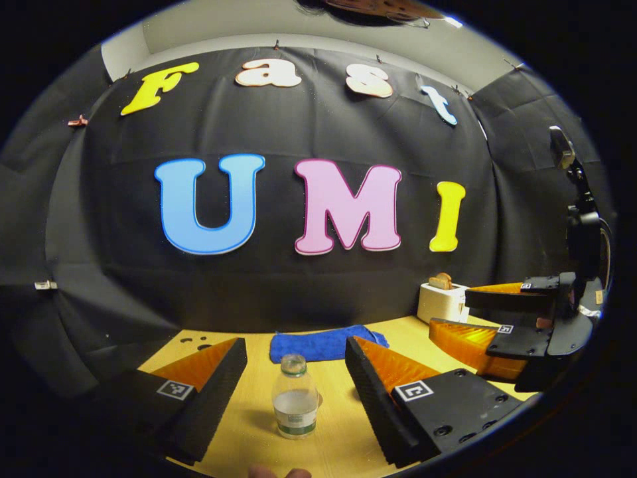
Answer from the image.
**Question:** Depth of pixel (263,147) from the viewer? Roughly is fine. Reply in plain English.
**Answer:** Seen from the camera, pixel (263,147) lies at a depth of 22 in.

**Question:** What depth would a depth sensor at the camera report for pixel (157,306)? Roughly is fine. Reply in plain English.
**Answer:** Pixel (157,306) sits 20 in from the camera.

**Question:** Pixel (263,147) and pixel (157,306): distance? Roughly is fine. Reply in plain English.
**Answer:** Measured in 3D, the distance from pixel (263,147) to pixel (157,306) is 27 in.

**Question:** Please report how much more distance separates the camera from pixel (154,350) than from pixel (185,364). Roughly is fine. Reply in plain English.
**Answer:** Subtracting the depth of pixel (185,364) from that of pixel (154,350) gives 16 in.

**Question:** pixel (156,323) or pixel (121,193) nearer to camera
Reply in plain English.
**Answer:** The nearer to the camera, of pixel (156,323) and pixel (121,193), is pixel (121,193).

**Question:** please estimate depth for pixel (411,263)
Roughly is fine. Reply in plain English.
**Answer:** The camera sees pixel (411,263) at a depth of 28 in.

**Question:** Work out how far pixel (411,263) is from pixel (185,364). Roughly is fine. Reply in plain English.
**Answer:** The real-world distance between pixel (411,263) and pixel (185,364) is approximately 29 in.

